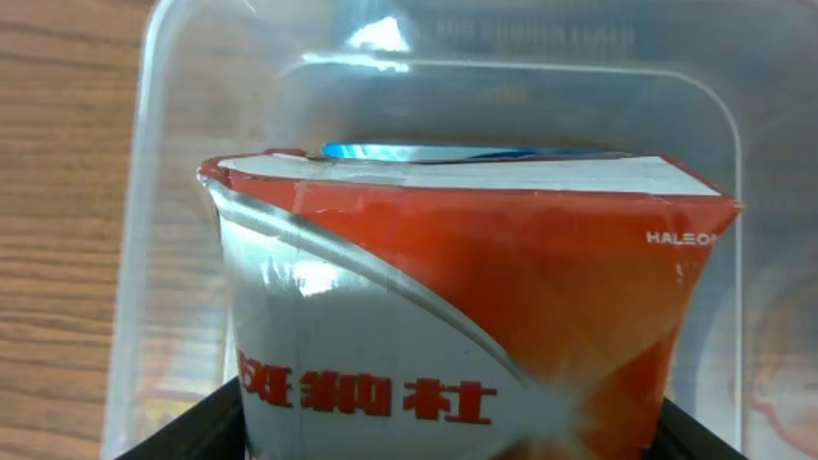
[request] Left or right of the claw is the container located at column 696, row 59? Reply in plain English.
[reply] Right, I think.
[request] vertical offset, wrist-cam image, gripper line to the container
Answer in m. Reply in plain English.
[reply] I'd say 0.048 meters up.
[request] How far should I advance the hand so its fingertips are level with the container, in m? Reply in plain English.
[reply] 0.123 meters.
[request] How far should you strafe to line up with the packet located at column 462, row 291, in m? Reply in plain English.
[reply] For the packet located at column 462, row 291: 0.003 meters right.
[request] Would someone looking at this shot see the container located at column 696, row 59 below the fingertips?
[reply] No.
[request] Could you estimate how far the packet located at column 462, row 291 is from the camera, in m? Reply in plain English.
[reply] Its depth is about 0.061 meters.
